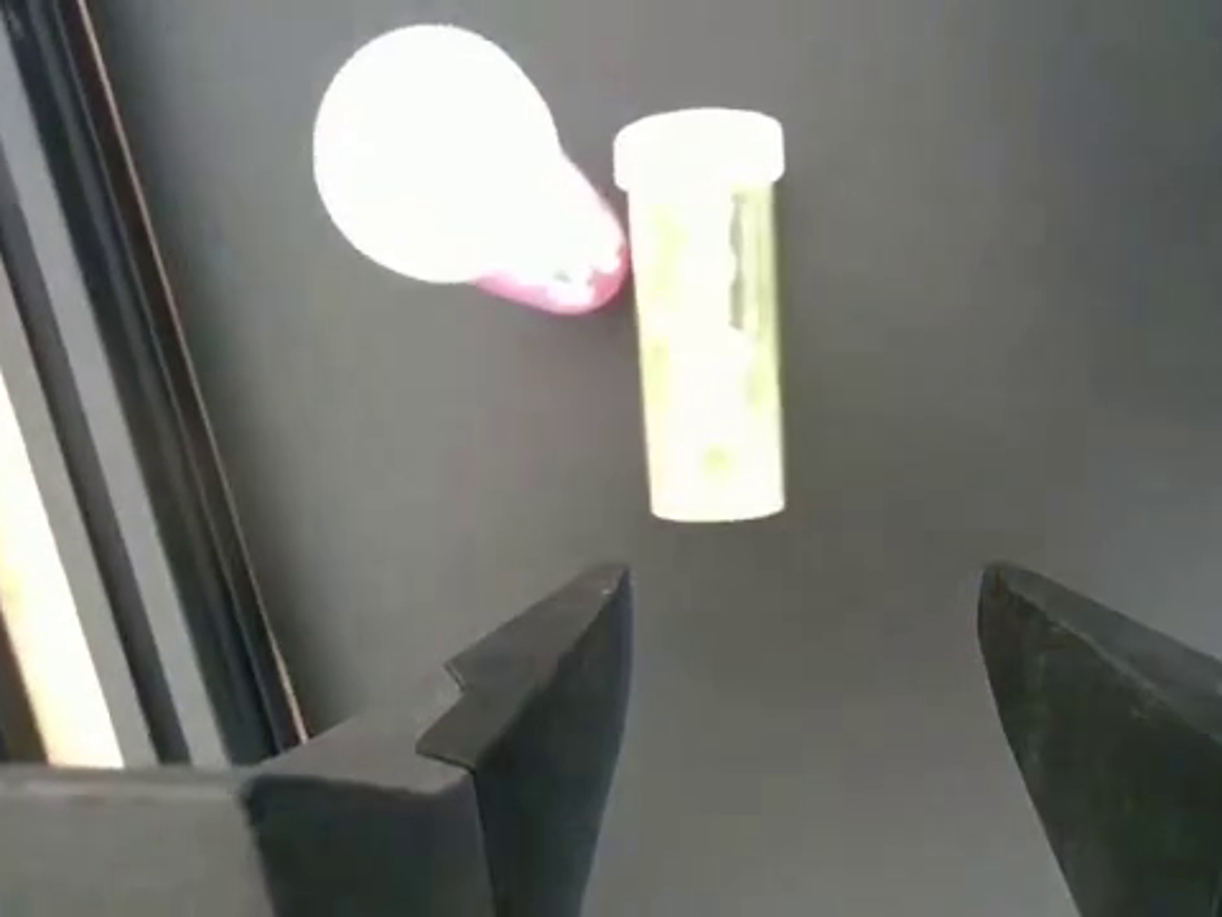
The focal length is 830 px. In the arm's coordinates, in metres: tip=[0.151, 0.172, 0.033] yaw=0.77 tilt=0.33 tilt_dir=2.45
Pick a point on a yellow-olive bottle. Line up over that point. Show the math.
Yellow-olive bottle: pixel (709, 317)
Spot straight below the gripper: (791, 566)
Offset right in the picture ≈ -0.014 m
Offset up in the picture ≈ 0.043 m
Picture right, in the arm's axes = (cos(yaw), sin(yaw)) = (cos(0.77), sin(0.77)) = (0.718, 0.696)
Picture up, in the arm's axes = (-sin(yaw), cos(yaw)) = (-0.696, 0.718)
Move = offset right × picture right + offset up × picture up = -0.014 × (0.718, 0.696) + 0.043 × (-0.696, 0.718) = (-0.040, 0.021) m
Target = tip + move = (0.151, 0.172) + (-0.040, 0.021) = (0.111, 0.193) m
Length of the move = √((-0.040)² + 0.021²) = 0.045 m
Already lined up (within 0.02 m)? 0.045 ≥ 0.02, so no
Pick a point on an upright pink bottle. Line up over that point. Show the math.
Upright pink bottle: pixel (454, 199)
Spot straight below the gripper: (791, 566)
Offset right in the picture ≈ -0.038 m
Offset up in the picture ≈ 0.048 m
Picture right, in the arm's axes = (cos(yaw), sin(yaw)) = (cos(0.77), sin(0.77)) = (0.718, 0.696)
Picture up, in the arm's axes = (-sin(yaw), cos(yaw)) = (-0.696, 0.718)
Move = offset right × picture right + offset up × picture up = -0.038 × (0.718, 0.696) + 0.048 × (-0.696, 0.718) = (-0.061, 0.008) m
Target = tip + move = (0.151, 0.172) + (-0.061, 0.008) = (0.090, 0.180) m
Length of the move = √((-0.061)² + 0.008²) = 0.062 m
Already lined up (within 0.02 m)? 0.062 ≥ 0.02, so no
